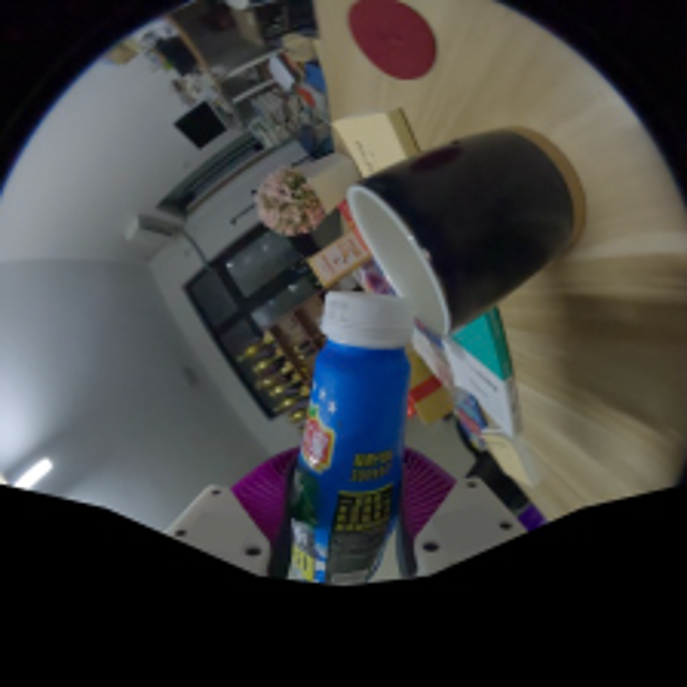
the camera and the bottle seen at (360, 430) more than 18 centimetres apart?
No.
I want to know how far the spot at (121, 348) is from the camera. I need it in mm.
Roughly 2123 millimetres.
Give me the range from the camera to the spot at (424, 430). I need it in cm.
Roughly 273 centimetres.
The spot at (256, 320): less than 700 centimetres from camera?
Yes.
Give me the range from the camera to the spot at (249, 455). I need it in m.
Roughly 3.27 metres.
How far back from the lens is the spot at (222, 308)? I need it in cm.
Roughly 347 centimetres.
